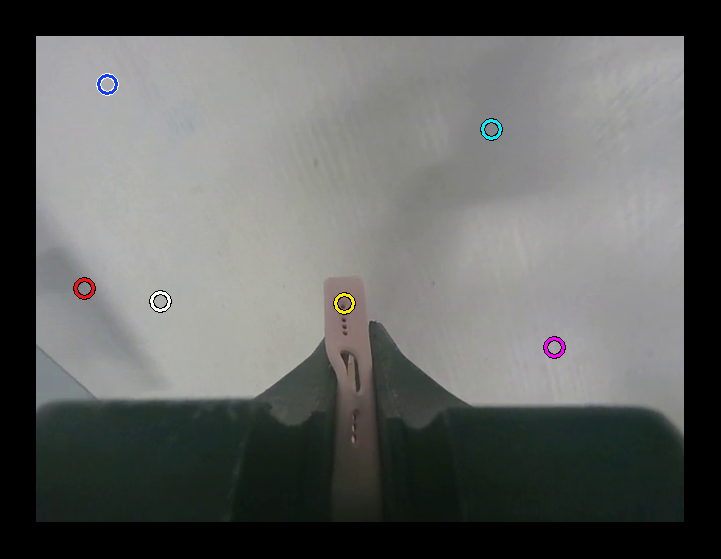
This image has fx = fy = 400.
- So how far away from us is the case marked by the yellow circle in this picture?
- 4.6 inches
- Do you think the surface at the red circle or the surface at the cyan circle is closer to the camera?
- the surface at the cyan circle
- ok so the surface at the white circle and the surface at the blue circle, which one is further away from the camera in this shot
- the surface at the white circle
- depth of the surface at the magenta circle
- 8.2 inches
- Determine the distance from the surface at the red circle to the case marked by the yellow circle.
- 12.2 inches
